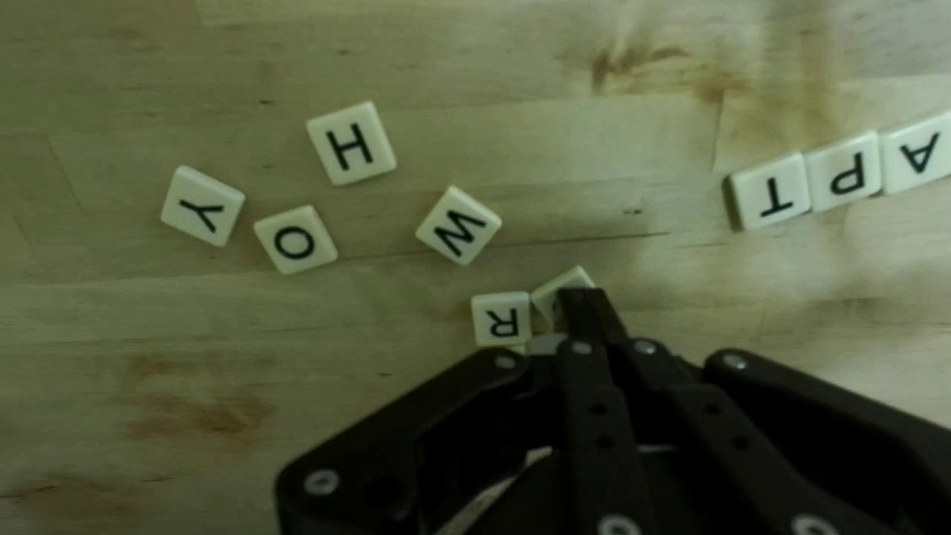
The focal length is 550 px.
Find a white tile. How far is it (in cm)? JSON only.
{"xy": [348, 134], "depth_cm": 14.3}
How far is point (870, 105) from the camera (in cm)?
14.3
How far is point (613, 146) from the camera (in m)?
0.149
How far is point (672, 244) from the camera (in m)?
0.165
